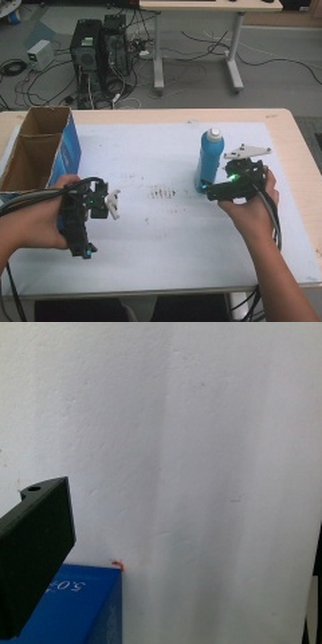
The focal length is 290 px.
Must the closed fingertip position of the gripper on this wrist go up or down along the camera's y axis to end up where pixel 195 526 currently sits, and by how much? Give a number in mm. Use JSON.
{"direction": "down", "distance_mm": 25}

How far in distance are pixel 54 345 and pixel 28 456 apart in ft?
0.260

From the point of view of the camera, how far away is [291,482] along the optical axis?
0.643 ft

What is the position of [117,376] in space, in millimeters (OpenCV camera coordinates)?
(-29, -72, 196)

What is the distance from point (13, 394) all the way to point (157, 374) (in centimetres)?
10.2

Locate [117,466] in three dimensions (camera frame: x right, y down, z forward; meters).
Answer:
(-0.031, -0.012, 0.209)

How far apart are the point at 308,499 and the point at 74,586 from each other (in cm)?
17.1

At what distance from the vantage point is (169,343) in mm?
187

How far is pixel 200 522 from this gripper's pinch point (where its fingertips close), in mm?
101

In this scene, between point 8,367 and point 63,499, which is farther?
point 8,367

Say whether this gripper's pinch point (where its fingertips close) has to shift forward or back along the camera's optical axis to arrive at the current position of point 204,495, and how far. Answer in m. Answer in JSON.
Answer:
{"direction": "forward", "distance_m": 0.093}

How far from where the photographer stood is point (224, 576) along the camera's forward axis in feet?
0.708

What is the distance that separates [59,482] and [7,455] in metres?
0.147

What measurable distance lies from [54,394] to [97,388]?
0.101ft

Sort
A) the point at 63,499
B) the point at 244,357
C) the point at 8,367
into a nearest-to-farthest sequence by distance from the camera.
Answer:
1. the point at 63,499
2. the point at 244,357
3. the point at 8,367

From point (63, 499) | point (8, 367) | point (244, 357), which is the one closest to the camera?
point (63, 499)

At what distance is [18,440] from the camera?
0.702 feet

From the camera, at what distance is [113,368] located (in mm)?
195

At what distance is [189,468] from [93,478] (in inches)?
2.76

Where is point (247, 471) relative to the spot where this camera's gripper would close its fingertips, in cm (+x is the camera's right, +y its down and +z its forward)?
(4.3, -1.4, 8.6)

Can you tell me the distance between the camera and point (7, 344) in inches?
7.90

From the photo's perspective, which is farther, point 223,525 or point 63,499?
point 223,525

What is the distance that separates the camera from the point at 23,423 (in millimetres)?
211

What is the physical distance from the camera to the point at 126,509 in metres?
0.214

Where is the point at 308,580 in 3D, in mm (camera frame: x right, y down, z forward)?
(109, 72, 209)

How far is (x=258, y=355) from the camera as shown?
18.2 centimetres

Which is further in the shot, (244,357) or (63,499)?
(244,357)
